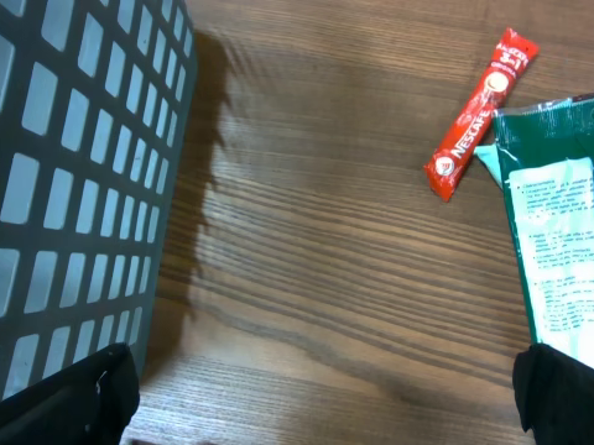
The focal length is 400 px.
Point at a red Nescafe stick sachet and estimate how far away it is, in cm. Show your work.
Pixel: (516, 50)
Edges: (433, 188), (523, 38)
Apparent span = sqrt((523 - 433)^2 + (188 - 38)^2) = 175 px
Physical span ≈ 15.0 cm
Depth = focal length * physical span / apparent span = 400 * 15.0 / 175 = 34.3 cm
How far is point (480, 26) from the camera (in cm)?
35.1
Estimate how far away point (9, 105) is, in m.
0.140
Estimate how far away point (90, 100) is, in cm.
18.8
